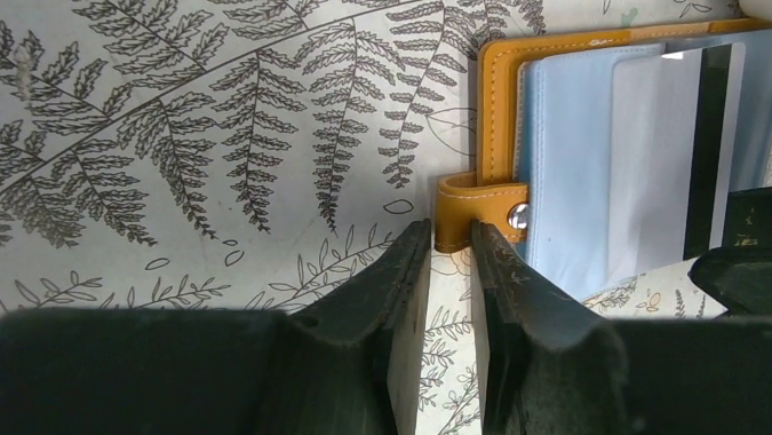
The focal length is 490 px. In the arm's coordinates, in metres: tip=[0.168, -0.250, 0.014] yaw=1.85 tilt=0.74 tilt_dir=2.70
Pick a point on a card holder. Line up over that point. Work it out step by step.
Card holder: pixel (482, 195)
Spot straight below the gripper: (451, 234)
Error right in the image ≈ 0.009 m
Error up in the image ≈ 0.012 m
Image right, in the arm's axes = (cos(yaw), sin(yaw)) = (cos(1.85), sin(1.85)) = (-0.276, 0.961)
Image up, in the arm's axes = (-sin(yaw), cos(yaw)) = (-0.961, -0.276)
Move = error right · image right + error up · image up = 0.009 · (-0.276, 0.961) + 0.012 · (-0.961, -0.276) = (-0.014, 0.005) m
New position = tip + move = (0.168, -0.250) + (-0.014, 0.005) = (0.154, -0.245) m
Length of the move = √((-0.014)² + 0.005²) = 0.015 m
Already lined up (within 0.02 m)? 0.015 < 0.02, so yes
